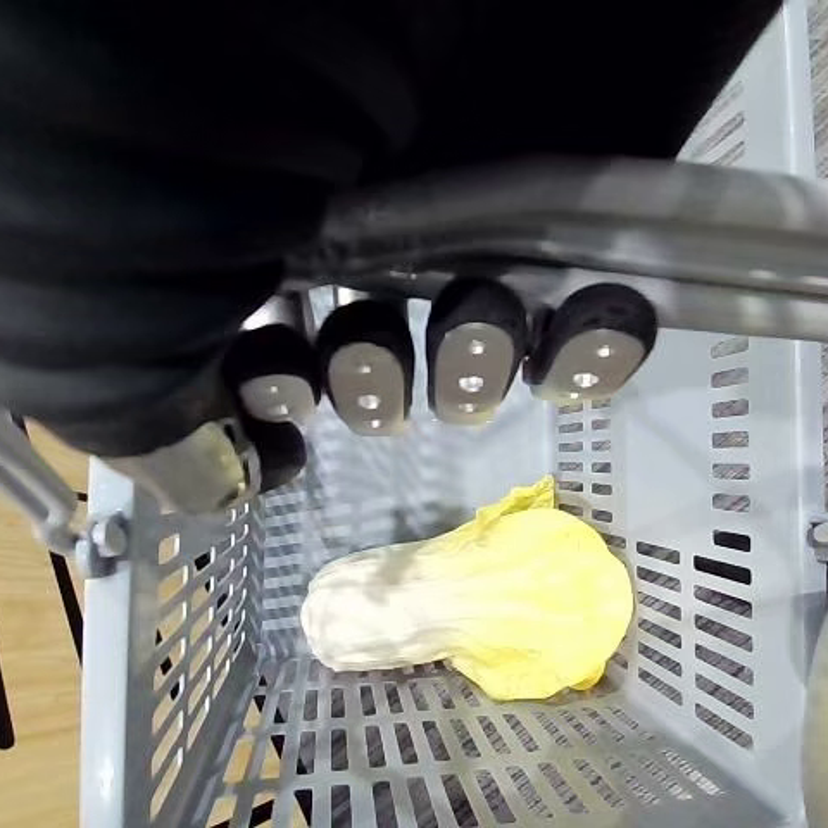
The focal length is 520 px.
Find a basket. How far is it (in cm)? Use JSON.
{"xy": [214, 723], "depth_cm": 24.1}
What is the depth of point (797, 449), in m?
0.175
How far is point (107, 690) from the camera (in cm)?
15.7
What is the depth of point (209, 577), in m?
0.243
